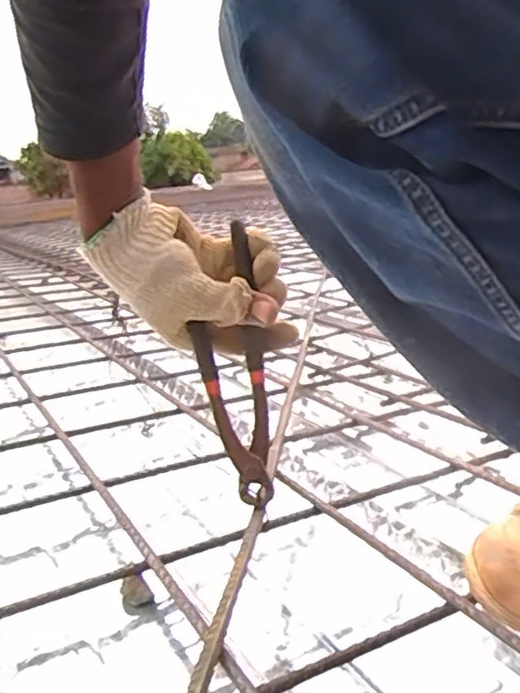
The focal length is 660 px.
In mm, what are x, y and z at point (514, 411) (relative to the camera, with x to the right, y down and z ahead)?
(140, 36, 369)

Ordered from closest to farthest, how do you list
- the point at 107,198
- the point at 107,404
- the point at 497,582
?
the point at 497,582 < the point at 107,198 < the point at 107,404

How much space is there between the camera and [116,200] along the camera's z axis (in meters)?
0.47

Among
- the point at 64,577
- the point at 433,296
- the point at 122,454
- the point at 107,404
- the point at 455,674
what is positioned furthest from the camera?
the point at 107,404

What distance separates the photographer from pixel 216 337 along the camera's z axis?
50.8cm

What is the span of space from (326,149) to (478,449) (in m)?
0.71

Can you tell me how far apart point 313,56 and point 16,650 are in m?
0.48

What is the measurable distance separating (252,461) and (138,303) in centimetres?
14.9

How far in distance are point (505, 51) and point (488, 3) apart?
2.0cm

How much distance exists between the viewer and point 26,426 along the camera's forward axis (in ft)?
2.75

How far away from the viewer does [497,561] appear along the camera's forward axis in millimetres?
404

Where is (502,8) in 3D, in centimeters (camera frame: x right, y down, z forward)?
(9.8, -13.7, 27.8)

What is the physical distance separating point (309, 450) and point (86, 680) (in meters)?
0.31

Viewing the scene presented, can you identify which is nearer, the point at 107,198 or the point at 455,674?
the point at 107,198

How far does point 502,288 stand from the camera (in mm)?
311

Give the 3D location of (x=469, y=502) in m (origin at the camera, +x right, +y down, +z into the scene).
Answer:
(0.195, 0.145, 0.618)

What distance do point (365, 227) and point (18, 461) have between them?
53.3cm

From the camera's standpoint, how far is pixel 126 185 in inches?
18.51

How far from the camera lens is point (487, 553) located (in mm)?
412

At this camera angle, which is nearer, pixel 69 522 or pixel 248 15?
pixel 248 15

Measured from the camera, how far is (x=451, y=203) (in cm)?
28.6

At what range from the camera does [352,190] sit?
28.7cm
